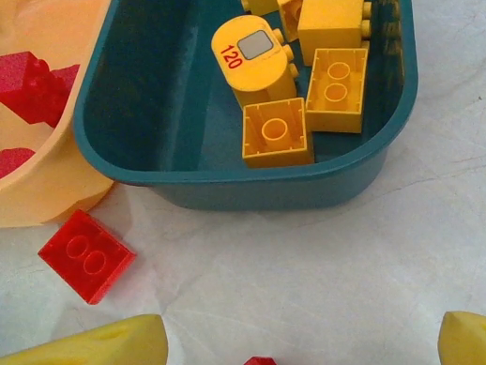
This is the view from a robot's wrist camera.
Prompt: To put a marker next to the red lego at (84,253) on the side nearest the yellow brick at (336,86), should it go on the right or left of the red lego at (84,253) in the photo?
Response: right

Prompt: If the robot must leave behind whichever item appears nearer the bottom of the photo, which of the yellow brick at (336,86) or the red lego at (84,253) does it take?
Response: the yellow brick

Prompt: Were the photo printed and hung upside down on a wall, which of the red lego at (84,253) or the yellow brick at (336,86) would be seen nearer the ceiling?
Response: the red lego

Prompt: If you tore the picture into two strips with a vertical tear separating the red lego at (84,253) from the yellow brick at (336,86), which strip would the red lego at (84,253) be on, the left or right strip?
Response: left

